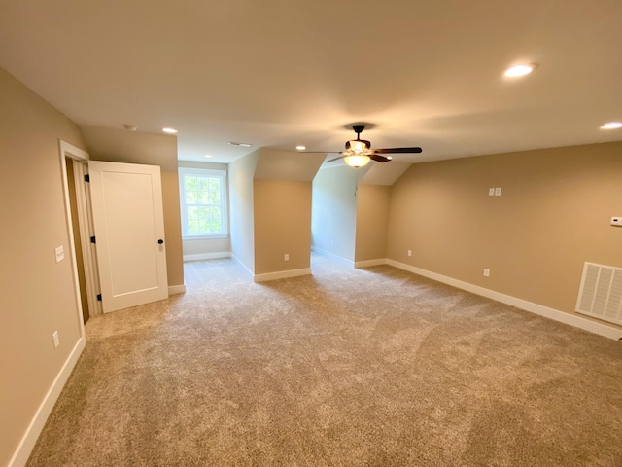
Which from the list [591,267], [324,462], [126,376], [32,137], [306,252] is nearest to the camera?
[324,462]

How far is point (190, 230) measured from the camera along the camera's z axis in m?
6.29

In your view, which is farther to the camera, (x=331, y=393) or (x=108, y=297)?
(x=108, y=297)

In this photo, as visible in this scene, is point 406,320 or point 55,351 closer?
point 55,351

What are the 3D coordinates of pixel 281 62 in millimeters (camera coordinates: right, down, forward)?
(-170, -978, 1479)

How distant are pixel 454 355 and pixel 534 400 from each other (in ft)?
2.23

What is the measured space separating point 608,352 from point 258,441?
151 inches

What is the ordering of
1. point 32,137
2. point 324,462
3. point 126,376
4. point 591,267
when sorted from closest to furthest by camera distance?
point 324,462 → point 32,137 → point 126,376 → point 591,267

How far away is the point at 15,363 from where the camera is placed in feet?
5.26

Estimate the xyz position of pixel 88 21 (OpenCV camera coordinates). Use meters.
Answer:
(-0.99, -0.94, 1.15)

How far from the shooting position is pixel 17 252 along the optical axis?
1699mm

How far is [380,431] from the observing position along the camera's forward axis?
72.1 inches

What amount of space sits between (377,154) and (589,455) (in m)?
2.97

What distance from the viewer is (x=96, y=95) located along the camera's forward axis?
2049 mm

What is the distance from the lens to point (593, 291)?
329 cm

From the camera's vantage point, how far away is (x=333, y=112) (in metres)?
2.30

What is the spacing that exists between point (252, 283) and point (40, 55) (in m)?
3.88

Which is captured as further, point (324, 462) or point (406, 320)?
point (406, 320)

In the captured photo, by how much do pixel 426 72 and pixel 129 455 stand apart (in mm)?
2992

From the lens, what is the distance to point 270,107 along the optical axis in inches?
87.4

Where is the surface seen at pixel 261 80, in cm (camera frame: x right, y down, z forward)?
(-32, -101, 171)

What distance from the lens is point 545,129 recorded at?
2.69m

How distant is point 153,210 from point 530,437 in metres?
4.57
